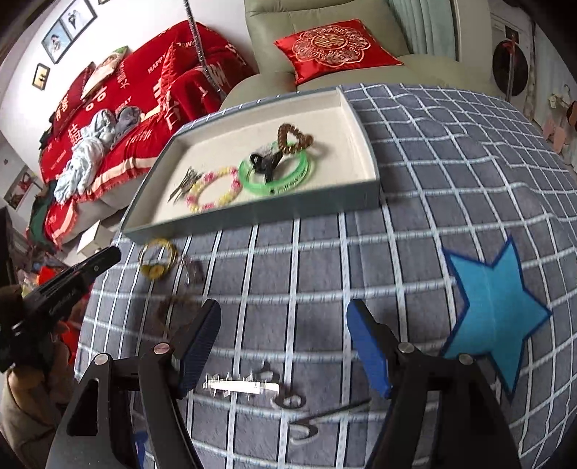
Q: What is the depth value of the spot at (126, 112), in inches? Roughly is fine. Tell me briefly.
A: From the viewpoint of this photo, the spot at (126, 112) is 42 inches away.
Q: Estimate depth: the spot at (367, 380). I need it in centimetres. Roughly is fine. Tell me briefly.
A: The estimated depth of the spot at (367, 380) from the camera is 12 centimetres.
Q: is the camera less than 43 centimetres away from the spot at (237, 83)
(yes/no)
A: no
